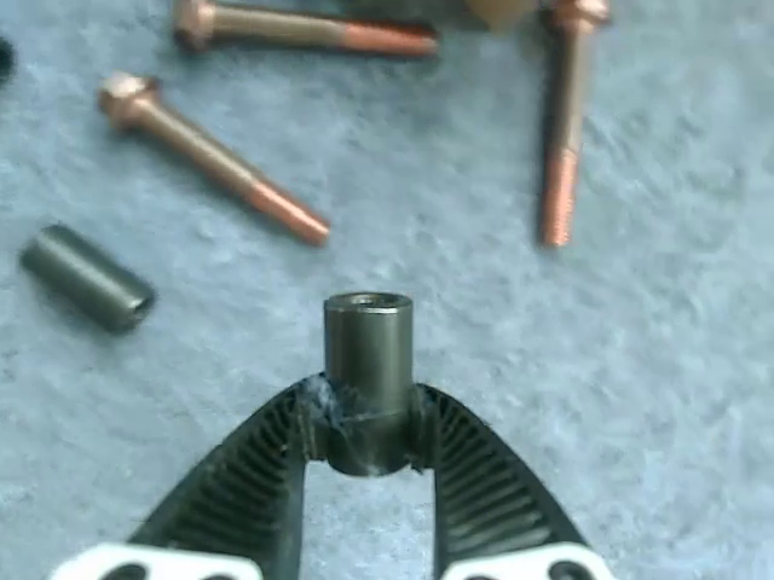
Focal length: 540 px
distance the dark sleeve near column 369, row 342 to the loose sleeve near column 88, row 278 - 0.106 meters
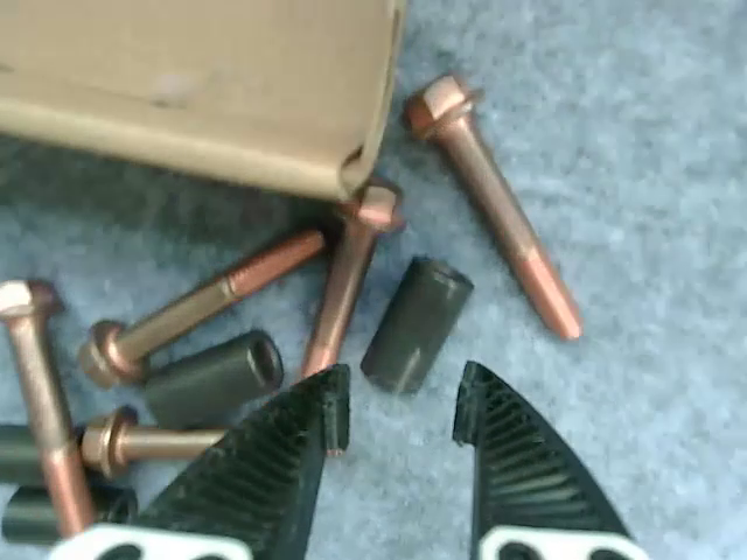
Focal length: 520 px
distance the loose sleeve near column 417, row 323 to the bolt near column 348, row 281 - 0.021 meters
